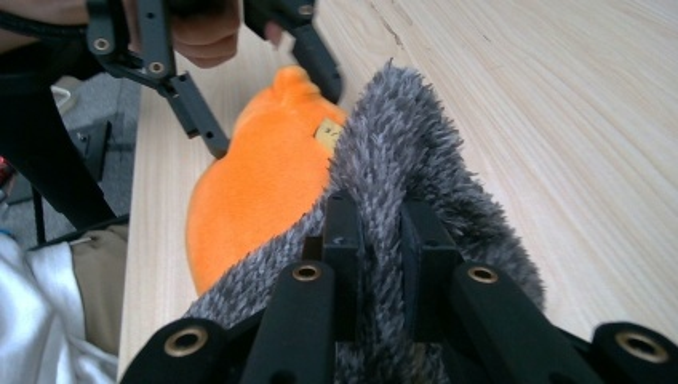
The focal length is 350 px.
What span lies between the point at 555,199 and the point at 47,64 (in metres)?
0.43

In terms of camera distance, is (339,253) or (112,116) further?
(112,116)

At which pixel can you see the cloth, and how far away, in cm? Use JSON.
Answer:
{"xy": [400, 160], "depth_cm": 8.5}

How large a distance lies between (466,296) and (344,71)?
30.4 cm

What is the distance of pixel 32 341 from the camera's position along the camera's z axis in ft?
0.81

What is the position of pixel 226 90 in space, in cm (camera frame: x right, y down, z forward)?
(-10.8, -9.9, 33.3)

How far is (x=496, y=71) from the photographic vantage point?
31.2 centimetres

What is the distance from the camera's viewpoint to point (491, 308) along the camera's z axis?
57 mm

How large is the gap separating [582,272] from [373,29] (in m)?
0.30

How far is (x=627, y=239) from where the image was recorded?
8.34 inches

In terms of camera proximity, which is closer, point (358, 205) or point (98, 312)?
point (358, 205)

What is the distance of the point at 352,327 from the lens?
7.1 cm

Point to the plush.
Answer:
(264, 175)

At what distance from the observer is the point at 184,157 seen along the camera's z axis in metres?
0.29

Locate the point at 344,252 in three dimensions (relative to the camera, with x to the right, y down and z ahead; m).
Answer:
(0.001, 0.011, 0.068)

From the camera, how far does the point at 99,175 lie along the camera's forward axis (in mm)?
1186

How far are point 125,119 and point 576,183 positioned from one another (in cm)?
153.7

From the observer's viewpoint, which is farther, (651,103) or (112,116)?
(112,116)

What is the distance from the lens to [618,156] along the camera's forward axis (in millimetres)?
248
